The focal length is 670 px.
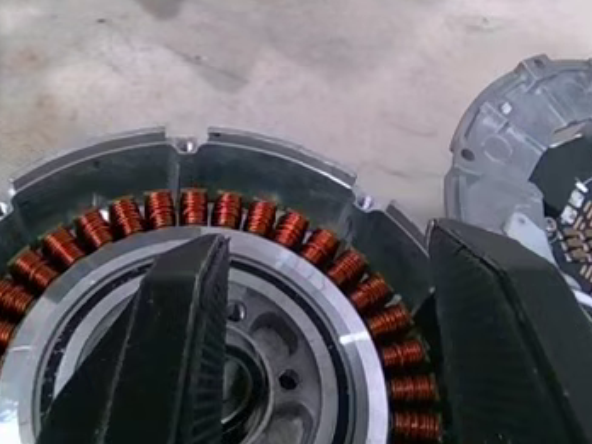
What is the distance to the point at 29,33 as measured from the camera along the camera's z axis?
16.1cm

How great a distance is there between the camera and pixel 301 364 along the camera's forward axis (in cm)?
10.9

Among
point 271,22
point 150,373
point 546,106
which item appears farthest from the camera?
point 271,22

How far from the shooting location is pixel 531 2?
0.21 m

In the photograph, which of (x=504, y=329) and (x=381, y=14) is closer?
(x=504, y=329)

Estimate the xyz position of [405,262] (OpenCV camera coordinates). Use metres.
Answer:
(0.020, 0.007, 0.123)

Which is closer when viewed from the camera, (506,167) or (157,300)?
(157,300)

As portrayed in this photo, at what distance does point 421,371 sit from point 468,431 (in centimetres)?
2.7

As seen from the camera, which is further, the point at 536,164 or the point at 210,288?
the point at 536,164

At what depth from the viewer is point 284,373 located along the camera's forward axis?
10.9 centimetres

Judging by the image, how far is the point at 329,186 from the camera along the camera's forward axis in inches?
4.89

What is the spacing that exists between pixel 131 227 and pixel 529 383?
74 millimetres

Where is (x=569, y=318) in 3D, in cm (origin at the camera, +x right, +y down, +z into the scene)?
(2.8, 1.0, 7.1)

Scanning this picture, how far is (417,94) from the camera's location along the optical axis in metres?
0.18

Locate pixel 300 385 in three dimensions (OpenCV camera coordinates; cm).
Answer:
(0.1, 2.6, 10.7)

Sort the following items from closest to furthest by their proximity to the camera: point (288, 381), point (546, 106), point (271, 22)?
1. point (288, 381)
2. point (546, 106)
3. point (271, 22)

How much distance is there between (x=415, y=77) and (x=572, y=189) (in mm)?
62

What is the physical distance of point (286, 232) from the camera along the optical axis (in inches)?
4.76

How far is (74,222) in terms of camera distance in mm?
118

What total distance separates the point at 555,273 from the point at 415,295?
0.05 meters

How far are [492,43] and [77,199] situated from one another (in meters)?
0.13

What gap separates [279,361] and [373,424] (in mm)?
18

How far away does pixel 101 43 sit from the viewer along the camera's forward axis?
16.4cm
